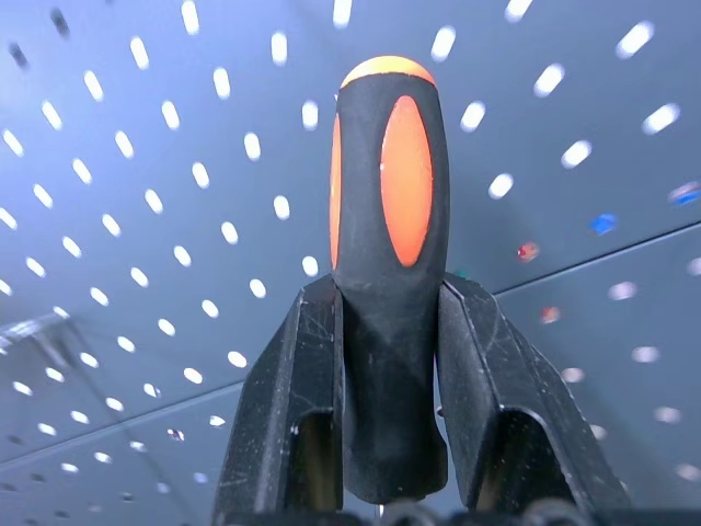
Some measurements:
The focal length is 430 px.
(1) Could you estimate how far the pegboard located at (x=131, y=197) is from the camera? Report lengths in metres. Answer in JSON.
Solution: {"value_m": 0.161}
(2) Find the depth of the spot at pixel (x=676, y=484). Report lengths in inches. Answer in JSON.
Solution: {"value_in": 6.1}
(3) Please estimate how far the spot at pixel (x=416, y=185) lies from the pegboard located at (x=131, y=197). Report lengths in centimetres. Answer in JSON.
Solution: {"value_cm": 12.5}
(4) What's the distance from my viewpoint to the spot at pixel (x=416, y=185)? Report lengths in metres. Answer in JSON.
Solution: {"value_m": 0.080}
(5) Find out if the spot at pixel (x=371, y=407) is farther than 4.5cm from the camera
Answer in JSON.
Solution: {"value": true}
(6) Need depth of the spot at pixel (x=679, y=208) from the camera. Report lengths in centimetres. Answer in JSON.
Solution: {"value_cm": 13.0}
